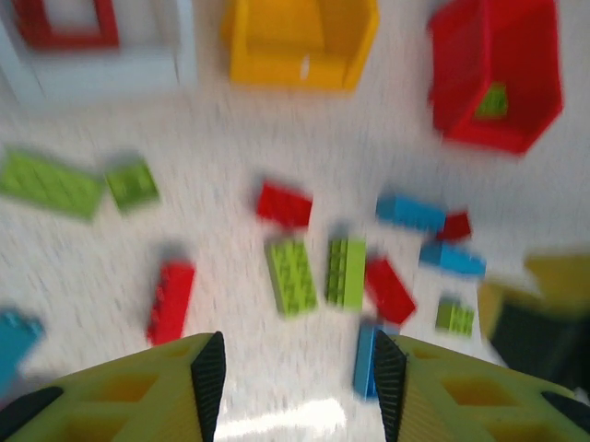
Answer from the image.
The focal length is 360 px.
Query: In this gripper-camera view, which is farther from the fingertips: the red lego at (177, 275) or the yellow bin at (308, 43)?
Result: yellow bin
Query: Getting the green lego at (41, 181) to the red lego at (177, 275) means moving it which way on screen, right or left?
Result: right
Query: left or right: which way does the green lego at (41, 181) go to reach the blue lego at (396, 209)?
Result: right
